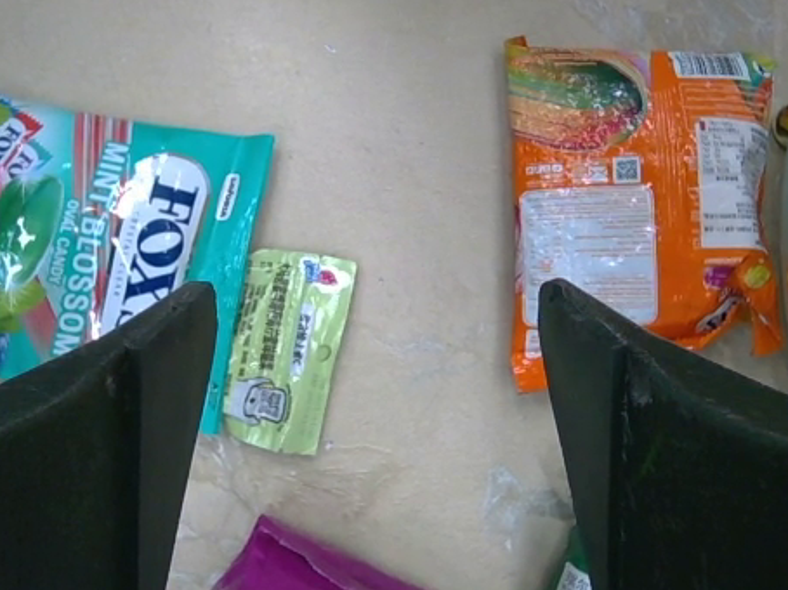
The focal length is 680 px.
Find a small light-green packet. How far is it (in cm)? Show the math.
Pixel: (297, 294)
Edges: (267, 448), (305, 254)
Size in pixels = √((305 - 267)² + (448 - 254)²) = 198 px
Real size ≈ 8.8 cm
Distance from the camera = focal length × real size / size in pixels = 680 × 8.8 / 198 = 30.2 cm
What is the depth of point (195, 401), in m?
0.134
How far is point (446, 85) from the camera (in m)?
0.339
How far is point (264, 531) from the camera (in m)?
0.271
